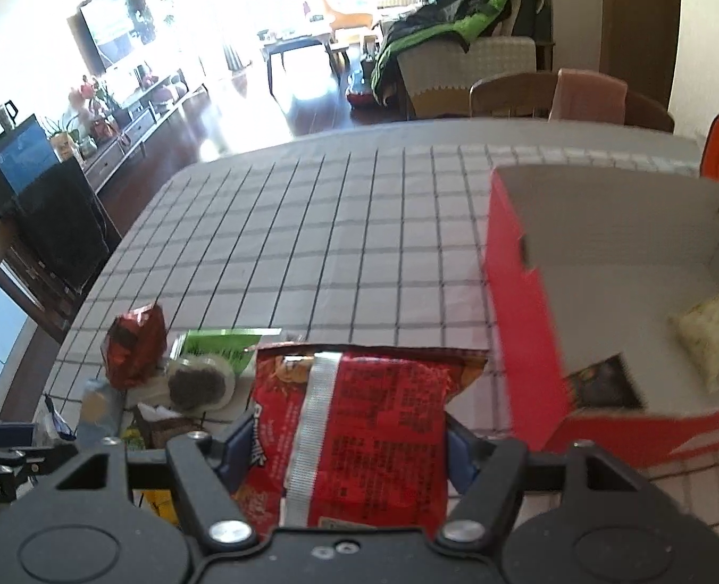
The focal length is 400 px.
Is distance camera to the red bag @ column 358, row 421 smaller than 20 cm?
Yes.
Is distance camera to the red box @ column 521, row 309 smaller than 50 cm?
Yes.
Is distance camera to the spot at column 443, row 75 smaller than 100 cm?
No.
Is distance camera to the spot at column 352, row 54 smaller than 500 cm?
Yes.
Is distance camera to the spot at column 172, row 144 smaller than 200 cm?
No.
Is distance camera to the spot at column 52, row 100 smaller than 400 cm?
Yes.
